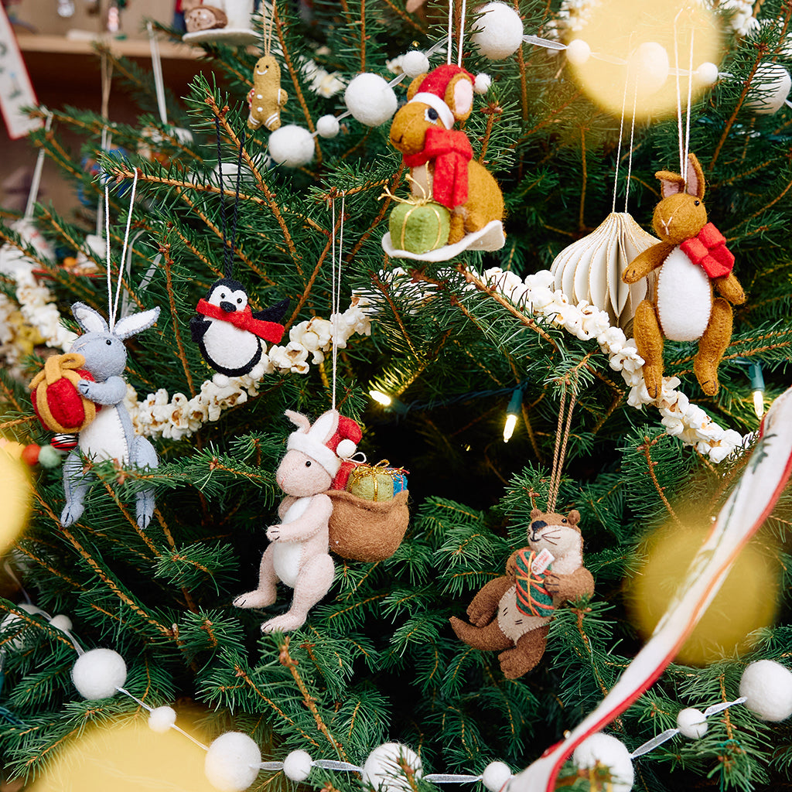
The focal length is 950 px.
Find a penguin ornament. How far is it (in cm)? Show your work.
Position in the image: (233, 328)
Edge pixels: (217, 281), (257, 377)
Size in pixels = √((257 − 217)² + (377 − 281)²) = 104 px
Real size ≈ 5.8 cm
Depth = focal length × real size ÷ size in pixels = 950 × 5.8 ÷ 104 = 53.0 cm
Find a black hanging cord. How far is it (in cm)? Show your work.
Position in the image: (223, 207)
Edge pixels: (218, 119), (229, 277)
Size in pixels = √((229 − 218)² + (277 − 119)²) = 158 px
Real size ≈ 9.3 cm
Depth = focal length × real size ÷ size in pixels = 950 × 9.3 ÷ 158 = 55.9 cm
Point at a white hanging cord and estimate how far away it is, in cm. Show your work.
Position in the image: (336, 286)
Edge pixels: (332, 407), (343, 192)
Size in pixels = √((343 − 332)² + (407 − 192)²) = 215 px
Real size ≈ 12.9 cm
Depth = focal length × real size ÷ size in pixels = 950 × 12.9 ÷ 215 = 57.0 cm
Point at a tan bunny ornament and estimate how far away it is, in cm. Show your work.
Position in the image: (686, 282)
Edge pixels: (691, 156), (702, 389)
Size in pixels = √((702 − 691)² + (389 − 156)²) = 233 px
Real size ≈ 12.5 cm
Depth = focal length × real size ÷ size in pixels = 950 × 12.5 ÷ 233 = 51.0 cm
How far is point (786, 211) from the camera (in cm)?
60.0
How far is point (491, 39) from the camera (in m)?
0.542
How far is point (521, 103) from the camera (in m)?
0.625
